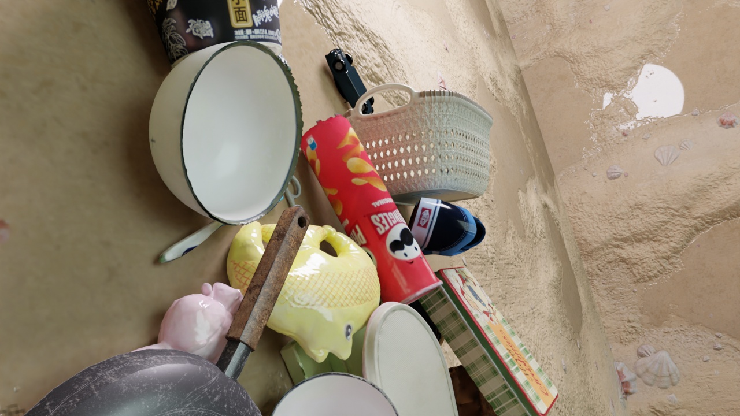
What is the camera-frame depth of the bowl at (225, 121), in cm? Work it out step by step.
Edge pixels: (230, 41), (230, 224)
True size across the line of sight ≈ 15.8 cm
Size in the image = 224 - 41 = 183 px
Focal length ≈ 530 px
Depth = focal length * true size / size in the image = 530 * 15.8 / 183 = 45.8 cm
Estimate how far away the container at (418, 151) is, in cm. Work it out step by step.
Edge pixels: (346, 117), (491, 117)
True size across the line of sight ≈ 21.4 cm
Size in the image = 491 - 346 = 145 px
Depth = focal length * true size / size in the image = 530 * 21.4 / 145 = 78.2 cm
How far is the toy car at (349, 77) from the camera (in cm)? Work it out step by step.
Edge pixels: (332, 49), (367, 114)
True size across the line of sight ≈ 11.0 cm
Size in the image = sqrt((367 - 332)^2 + (114 - 49)^2) = 74 px
Depth = focal length * true size / size in the image = 530 * 11.0 / 74 = 78.8 cm
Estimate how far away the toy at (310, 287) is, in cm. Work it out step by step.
Edge pixels: (238, 232), (366, 323)
True size across the line of sight ≈ 15.4 cm
Size in the image = sqrt((366 - 238)^2 + (323 - 232)^2) = 157 px
Depth = focal length * true size / size in the image = 530 * 15.4 / 157 = 52.0 cm
